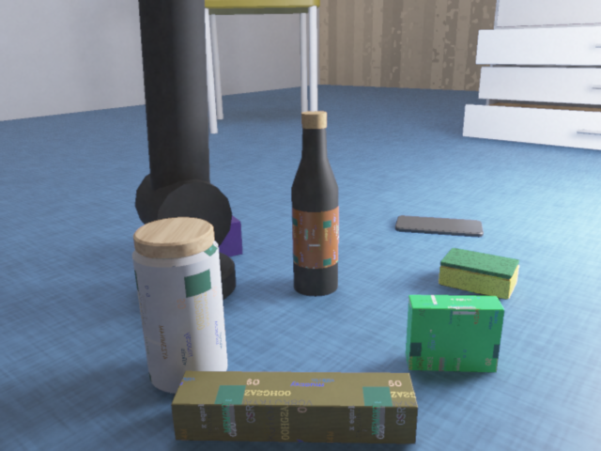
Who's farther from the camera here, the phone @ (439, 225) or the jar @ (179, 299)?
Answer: the phone
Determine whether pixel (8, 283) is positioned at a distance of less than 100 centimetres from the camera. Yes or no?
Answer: yes
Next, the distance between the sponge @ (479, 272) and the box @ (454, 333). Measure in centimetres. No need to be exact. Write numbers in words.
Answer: eighteen centimetres
